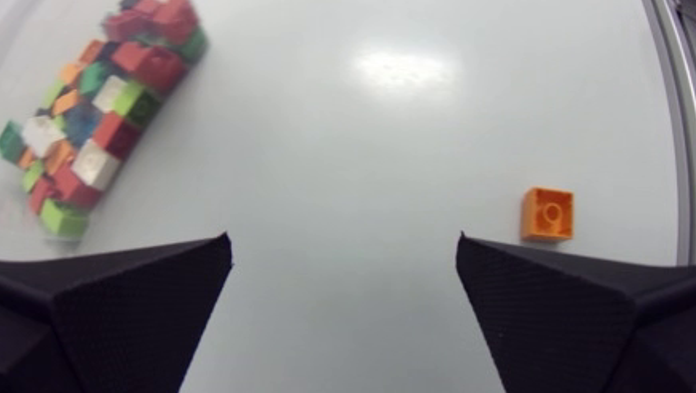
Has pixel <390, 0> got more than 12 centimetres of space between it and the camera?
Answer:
yes
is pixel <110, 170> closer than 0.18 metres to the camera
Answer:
no
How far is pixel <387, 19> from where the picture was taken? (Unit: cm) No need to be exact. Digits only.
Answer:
28
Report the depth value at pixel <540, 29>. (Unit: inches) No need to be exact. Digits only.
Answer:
11
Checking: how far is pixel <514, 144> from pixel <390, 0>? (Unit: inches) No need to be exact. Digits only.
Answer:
7
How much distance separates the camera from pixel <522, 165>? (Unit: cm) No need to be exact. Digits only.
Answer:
24
